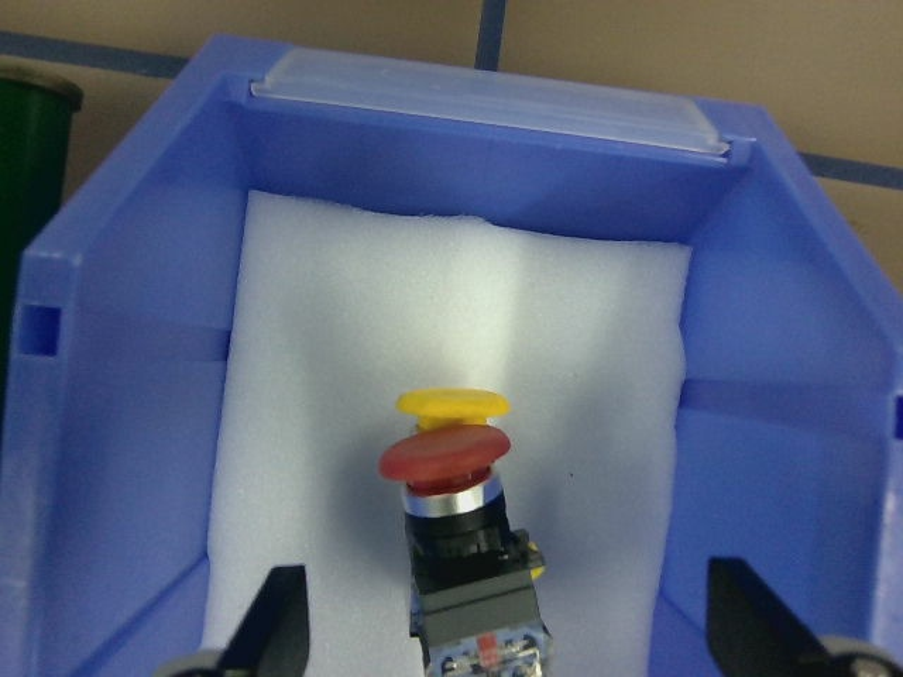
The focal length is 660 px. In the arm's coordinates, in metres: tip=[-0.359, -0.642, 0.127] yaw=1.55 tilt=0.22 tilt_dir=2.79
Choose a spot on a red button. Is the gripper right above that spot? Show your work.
Red button: at (446, 459)
Where the gripper would land: (488, 547)
Gap right in the image ≈ -0.012 m
Gap up in the image ≈ 0.026 m
Image right, in the arm's axes = (cos(yaw), sin(yaw)) = (cos(1.55), sin(1.55)) = (0.021, 1.000)
Image up, in the arm's axes = (-sin(yaw), cos(yaw)) = (-1.000, 0.021)
Move = gap right · image right + gap up · image up = -0.012 · (0.021, 1.000) + 0.026 · (-1.000, 0.021) = (-0.026, -0.011) m
New position = tip + move = (-0.359, -0.642) + (-0.026, -0.011) = (-0.385, -0.653) m
Distance to move = √((-0.026)² + (-0.011)²) = 0.028 m
Lined up (within 0.02 m)? 0.028 ≥ 0.02, so no
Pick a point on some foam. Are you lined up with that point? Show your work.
Foam: at (361, 306)
Where the gripper would land: (488, 547)
Gap right in the image ≈ -0.040 m
Gap up in the image ≈ 0.078 m
Image right, in the arm's axes = (cos(yaw), sin(yaw)) = (cos(1.55), sin(1.55)) = (0.021, 1.000)
Image up, in the arm's axes = (-sin(yaw), cos(yaw)) = (-1.000, 0.021)
Move = gap right · image right + gap up · image up = -0.040 · (0.021, 1.000) + 0.078 · (-1.000, 0.021) = (-0.079, -0.038) m
New position = tip + move = (-0.359, -0.642) + (-0.079, -0.038) = (-0.438, -0.680) m
Distance to move = √((-0.079)² + (-0.038)²) = 0.088 m
Lined up (within 0.02 m)? 0.088 ≥ 0.02, so no
